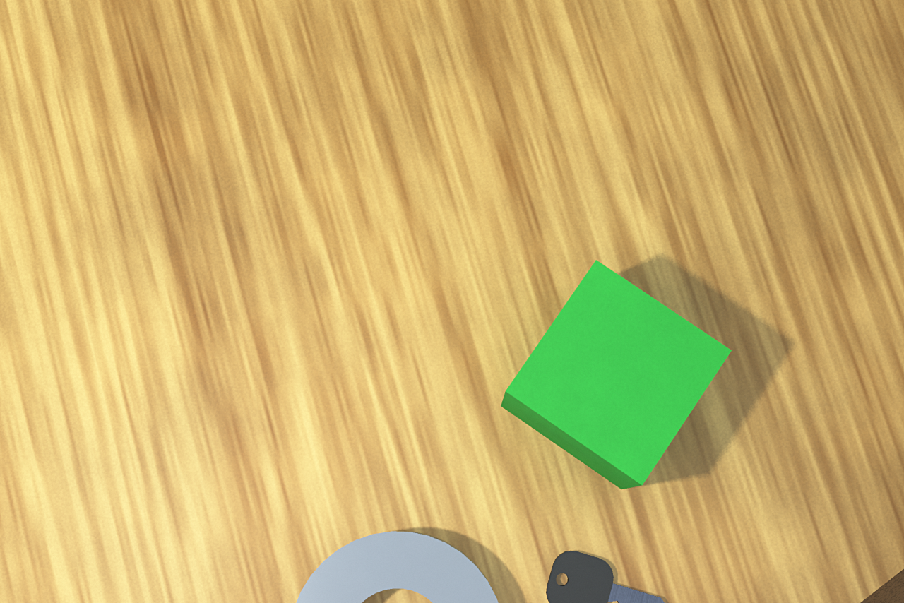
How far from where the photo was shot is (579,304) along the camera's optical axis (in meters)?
0.364

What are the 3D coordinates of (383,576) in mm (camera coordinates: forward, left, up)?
(379, 21, -85)

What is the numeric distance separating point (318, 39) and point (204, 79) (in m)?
0.042

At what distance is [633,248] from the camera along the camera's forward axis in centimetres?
41.6

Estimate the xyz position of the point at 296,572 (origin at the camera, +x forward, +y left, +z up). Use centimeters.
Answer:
(39.9, 5.0, -8.8)

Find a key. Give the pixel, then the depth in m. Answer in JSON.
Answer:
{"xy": [590, 582], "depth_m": 0.394}

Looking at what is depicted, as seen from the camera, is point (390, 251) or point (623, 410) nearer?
point (623, 410)

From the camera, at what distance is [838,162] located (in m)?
0.421

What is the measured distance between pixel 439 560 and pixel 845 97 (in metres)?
0.210

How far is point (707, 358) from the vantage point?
361mm

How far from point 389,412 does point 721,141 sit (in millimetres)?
147

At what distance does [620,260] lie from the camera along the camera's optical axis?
41.6cm

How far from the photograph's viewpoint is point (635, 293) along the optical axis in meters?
0.365

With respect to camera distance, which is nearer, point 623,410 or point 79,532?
point 623,410

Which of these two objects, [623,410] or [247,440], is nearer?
[623,410]

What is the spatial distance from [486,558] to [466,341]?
71mm

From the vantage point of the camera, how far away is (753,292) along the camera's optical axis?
413mm

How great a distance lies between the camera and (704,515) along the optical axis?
0.400 metres
